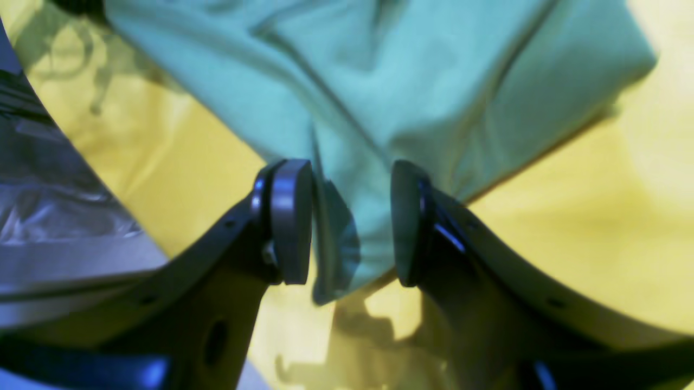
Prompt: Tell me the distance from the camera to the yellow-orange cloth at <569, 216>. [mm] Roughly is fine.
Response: 162 millimeters

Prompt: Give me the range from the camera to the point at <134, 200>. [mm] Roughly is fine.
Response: 234 millimeters

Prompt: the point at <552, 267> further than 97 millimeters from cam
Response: yes

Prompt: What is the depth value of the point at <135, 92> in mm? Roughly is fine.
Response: 248 millimeters

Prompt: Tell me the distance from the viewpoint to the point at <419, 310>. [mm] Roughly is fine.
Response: 174 millimeters

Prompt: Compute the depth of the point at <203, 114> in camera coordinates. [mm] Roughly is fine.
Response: 228 millimeters

